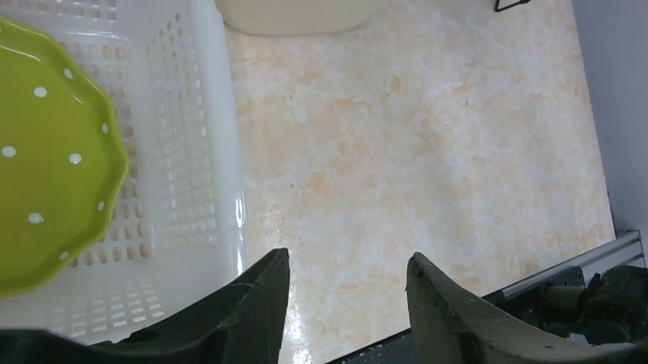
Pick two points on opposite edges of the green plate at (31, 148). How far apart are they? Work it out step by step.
True size ≈ 17.4 cm
Edges: (33, 29), (33, 288)
Size in the image = 288 − 29 = 259 px
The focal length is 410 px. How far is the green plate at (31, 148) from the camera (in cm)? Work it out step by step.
Distance from the camera = focal length × true size ÷ size in the image = 410 × 17.4 ÷ 259 = 27.5 cm
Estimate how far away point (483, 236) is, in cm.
52.7
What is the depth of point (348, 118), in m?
0.44
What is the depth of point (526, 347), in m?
0.07
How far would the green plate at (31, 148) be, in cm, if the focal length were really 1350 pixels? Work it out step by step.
Distance from the camera = focal length × true size ÷ size in the image = 1350 × 17.4 ÷ 259 = 90.7 cm
